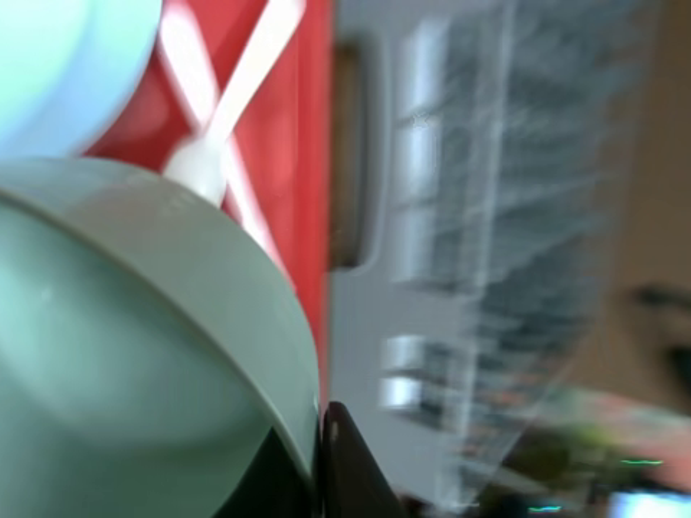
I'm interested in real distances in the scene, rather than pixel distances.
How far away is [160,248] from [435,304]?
242mm

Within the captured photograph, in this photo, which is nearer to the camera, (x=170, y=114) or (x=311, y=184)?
(x=170, y=114)

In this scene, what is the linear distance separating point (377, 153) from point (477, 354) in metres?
0.141

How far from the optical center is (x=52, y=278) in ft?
0.406

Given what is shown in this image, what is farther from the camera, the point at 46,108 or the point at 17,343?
the point at 46,108

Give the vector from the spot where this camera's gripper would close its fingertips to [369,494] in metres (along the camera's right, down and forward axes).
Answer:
(0.009, -0.004, -0.036)

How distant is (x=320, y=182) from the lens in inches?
11.06

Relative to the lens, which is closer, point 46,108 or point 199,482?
point 199,482

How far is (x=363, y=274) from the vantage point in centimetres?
32.2

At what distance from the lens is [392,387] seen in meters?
0.329

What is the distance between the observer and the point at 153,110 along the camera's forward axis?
19.7cm

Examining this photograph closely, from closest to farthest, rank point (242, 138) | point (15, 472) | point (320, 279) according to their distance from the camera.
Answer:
point (15, 472) → point (242, 138) → point (320, 279)

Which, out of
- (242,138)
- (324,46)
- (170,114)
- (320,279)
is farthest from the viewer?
(320,279)

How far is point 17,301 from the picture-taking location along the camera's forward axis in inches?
4.84

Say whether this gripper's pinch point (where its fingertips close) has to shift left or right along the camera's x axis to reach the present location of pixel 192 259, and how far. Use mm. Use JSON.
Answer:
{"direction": "left", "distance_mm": 19}

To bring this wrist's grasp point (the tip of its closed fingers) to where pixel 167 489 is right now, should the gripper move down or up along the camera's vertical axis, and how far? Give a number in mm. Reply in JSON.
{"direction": "down", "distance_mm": 32}

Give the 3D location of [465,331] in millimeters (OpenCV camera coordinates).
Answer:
(72, 44, 287)

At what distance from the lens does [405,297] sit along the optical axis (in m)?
0.308

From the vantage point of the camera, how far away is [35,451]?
0.125 m

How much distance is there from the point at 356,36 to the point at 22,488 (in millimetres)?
279

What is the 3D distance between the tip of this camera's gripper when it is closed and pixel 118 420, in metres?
0.075

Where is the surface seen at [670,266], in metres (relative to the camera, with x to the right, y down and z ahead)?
(0.530, 0.013, 0.790)

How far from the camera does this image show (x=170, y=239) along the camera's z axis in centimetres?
7.5

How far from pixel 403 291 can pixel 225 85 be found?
0.545ft

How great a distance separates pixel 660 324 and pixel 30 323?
357 mm

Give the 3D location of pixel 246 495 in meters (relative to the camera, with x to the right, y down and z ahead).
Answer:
(-0.013, 0.030, 0.058)

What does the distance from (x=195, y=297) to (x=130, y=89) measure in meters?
0.136
